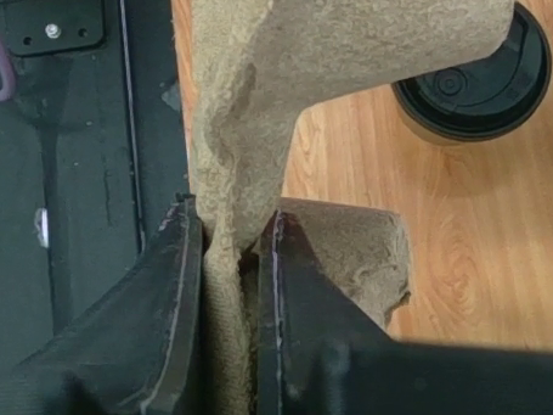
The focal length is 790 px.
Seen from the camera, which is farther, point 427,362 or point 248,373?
point 248,373

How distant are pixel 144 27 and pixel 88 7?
0.042 metres

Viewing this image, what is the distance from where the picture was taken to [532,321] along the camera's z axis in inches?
20.18

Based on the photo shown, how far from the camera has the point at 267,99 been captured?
11.1cm

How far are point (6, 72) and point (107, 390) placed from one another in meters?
0.508

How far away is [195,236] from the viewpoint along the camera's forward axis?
4.73 inches

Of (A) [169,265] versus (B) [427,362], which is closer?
(B) [427,362]

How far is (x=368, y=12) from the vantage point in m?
0.110

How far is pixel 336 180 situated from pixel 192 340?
44.4 centimetres

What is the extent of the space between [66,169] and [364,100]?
210 millimetres

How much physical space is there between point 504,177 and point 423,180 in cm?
5.3

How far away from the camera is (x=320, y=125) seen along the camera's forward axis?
53.4 cm

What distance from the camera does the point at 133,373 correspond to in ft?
0.249

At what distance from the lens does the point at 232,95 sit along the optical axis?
10.7 cm

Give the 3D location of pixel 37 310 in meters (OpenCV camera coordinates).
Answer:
(-0.160, 0.068, 0.520)

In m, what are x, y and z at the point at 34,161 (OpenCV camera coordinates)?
(-0.168, -0.032, 0.534)

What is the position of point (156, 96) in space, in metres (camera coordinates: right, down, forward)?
(-0.085, -0.078, 0.545)

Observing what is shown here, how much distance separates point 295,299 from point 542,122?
467mm

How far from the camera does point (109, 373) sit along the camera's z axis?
7.5 cm

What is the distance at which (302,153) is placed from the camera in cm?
53.2
